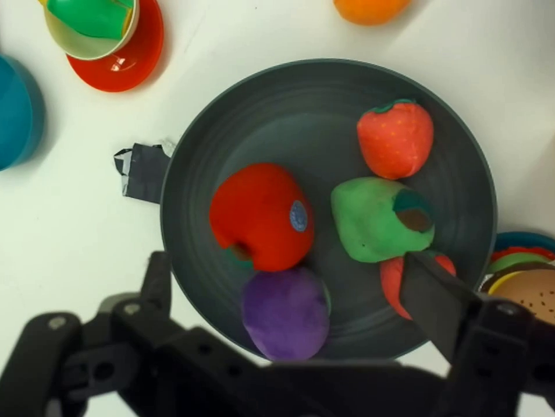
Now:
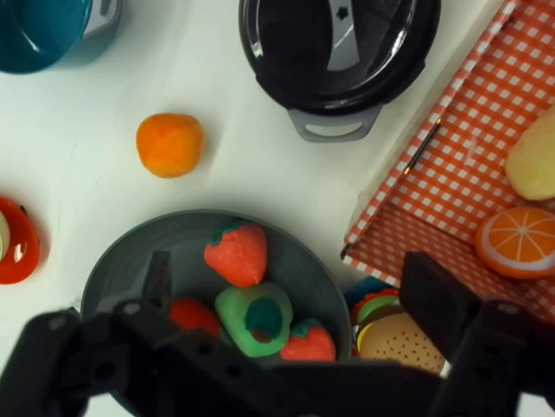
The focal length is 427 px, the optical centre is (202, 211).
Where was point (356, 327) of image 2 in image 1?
[489, 275]
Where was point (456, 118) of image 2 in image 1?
out of view
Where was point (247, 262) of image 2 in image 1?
[414, 144]
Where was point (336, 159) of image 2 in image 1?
[554, 74]
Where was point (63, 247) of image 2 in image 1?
[181, 72]
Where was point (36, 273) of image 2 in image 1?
[138, 90]
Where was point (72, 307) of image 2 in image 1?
[159, 146]
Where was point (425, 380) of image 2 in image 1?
on the gripper
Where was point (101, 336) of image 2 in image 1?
on the gripper
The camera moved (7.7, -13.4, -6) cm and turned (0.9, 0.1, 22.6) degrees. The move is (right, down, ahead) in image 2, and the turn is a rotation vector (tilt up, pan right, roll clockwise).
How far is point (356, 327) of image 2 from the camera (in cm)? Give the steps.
In image 1: (489, 275)
Lens distortion: small
Corrected for the turn = (489, 275) rotated by (-0.9, -0.1, -22.6) degrees = (492, 167)
Disparity in y = 167 - 327 = -160 px
Pixels from centre = 167 - 211 = -44 px
Depth = (focal length * move down - pixels from centre * move ahead) / disparity = (427 * (-13.4) - (-44) * (-6)) / (-160) = (-5721.8 - 264) / (-160) = -5985.8 / (-160) = 37.4 cm
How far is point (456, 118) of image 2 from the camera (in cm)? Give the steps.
In image 1: out of view, so can't triangulate
Depth ~ 33.2 cm
